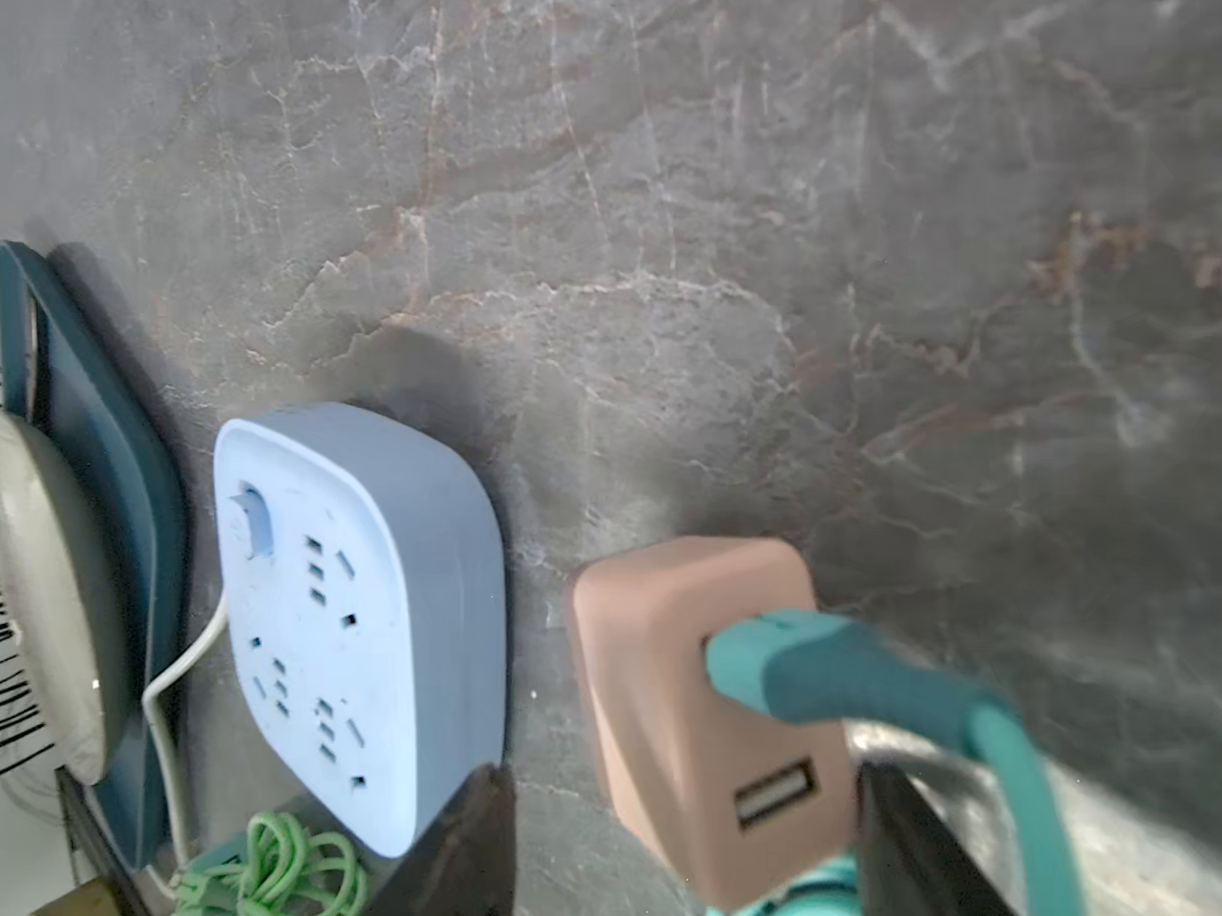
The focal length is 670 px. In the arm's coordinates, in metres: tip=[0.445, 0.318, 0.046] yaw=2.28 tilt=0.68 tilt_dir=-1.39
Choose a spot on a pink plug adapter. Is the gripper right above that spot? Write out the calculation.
Pink plug adapter: pixel (702, 703)
Going straight down, the gripper lands at: (688, 799)
Gap right in the picture ≈ 0.001 m
Gap up in the picture ≈ 0.014 m
Picture right, in the arm's axes = (cos(yaw), sin(yaw)) = (cos(2.28), sin(2.28)) = (-0.651, 0.759)
Picture up, in the arm's axes = (-sin(yaw), cos(yaw)) = (-0.759, -0.651)
Move = gap right × picture right + gap up × picture up = 0.001 × (-0.651, 0.759) + 0.014 × (-0.759, -0.651) = (-0.011, -0.008) m
Target = tip + move = (0.445, 0.318) + (-0.011, -0.008) = (0.434, 0.310) m
Length of the move = √((-0.011)² + (-0.008)²) = 0.014 m
Lined up (within 0.02 m)? 0.014 < 0.02, so yes
